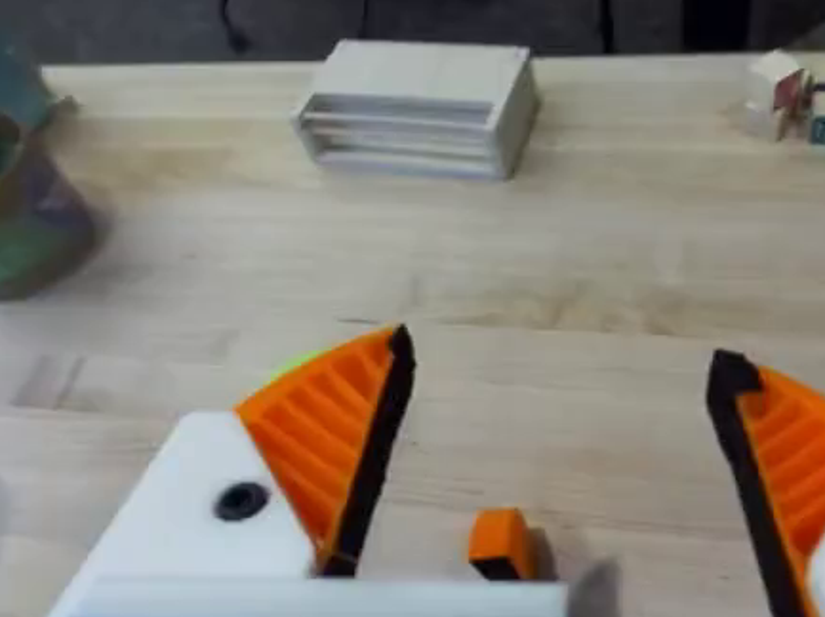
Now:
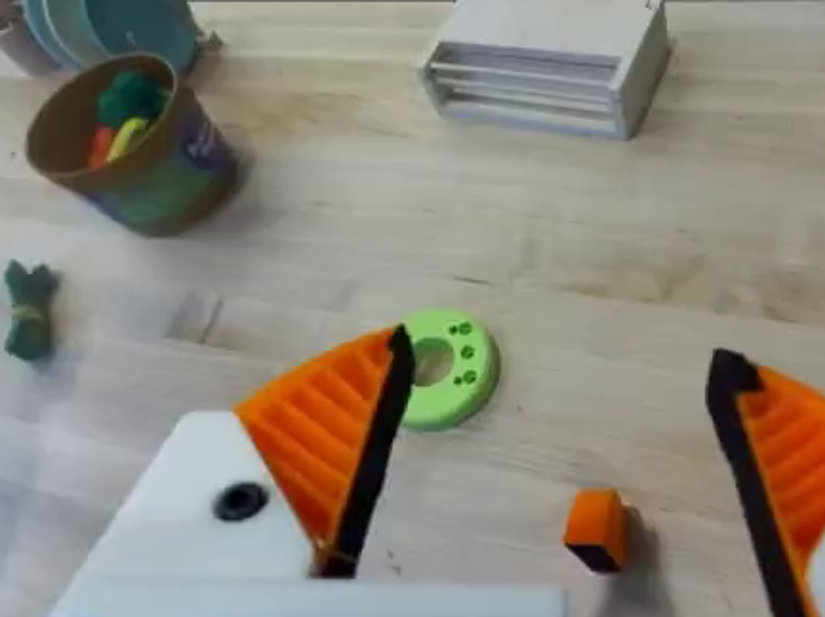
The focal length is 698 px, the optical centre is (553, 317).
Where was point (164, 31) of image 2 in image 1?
[11, 92]
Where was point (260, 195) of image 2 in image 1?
[123, 252]
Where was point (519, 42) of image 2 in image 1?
[394, 91]
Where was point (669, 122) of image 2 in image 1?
[544, 163]
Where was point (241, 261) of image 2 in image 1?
[101, 321]
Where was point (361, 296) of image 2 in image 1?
[239, 346]
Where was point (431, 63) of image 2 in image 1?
[305, 114]
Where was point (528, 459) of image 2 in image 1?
[427, 494]
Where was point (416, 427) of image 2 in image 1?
hidden
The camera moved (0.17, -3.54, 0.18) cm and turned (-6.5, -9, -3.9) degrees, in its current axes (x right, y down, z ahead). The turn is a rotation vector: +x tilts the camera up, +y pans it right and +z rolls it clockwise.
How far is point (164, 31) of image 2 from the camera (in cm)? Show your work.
Same point in image 1: (11, 92)
Lens distortion: small
Without the rotation = (11, 92) rotated by (6.5, 9, 3.9) degrees = (167, -3)
Shift in y = -3 - 31 = -34 px
Pixels from centre = -3 - 317 = -320 px
Depth = (focal length × move down - pixels from centre × move ahead) / shift = (698 × (-3.54) - (-320) × 0.18) / (-34) = (-2470.92 - (-57.6)) / (-34) = -2413.32 / (-34) = 71.0 cm
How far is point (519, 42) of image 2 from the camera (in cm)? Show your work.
Same point in image 1: (394, 91)
Lens distortion: small
Without the rotation = (394, 91) rotated by (6.5, 9, 3.9) degrees = (520, -1)
Shift in y = -1 - 42 = -43 px
Pixels from centre = -1 - 317 = -318 px
Depth = (focal length × move down - pixels from centre × move ahead) / shift = (698 × (-3.54) - (-318) × 0.18) / (-43) = (-2470.92 - (-57.24)) / (-43) = -2413.68 / (-43) = 56.1 cm
